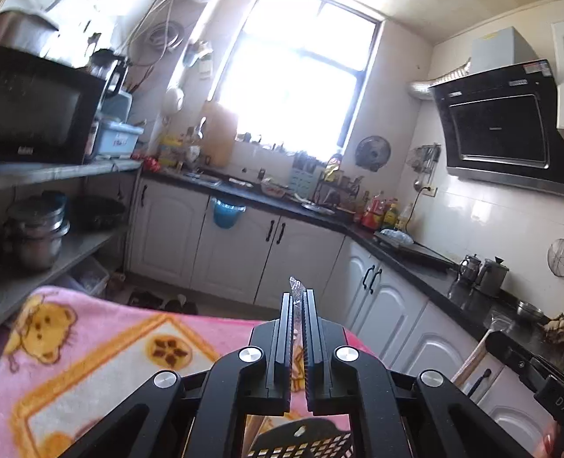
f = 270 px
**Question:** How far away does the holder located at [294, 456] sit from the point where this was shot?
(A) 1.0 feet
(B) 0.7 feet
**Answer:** (B) 0.7 feet

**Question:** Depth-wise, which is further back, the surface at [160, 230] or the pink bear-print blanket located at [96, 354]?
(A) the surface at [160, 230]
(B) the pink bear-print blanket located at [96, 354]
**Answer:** (A) the surface at [160, 230]

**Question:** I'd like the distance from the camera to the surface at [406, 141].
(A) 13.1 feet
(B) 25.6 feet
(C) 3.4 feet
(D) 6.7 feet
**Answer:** (D) 6.7 feet

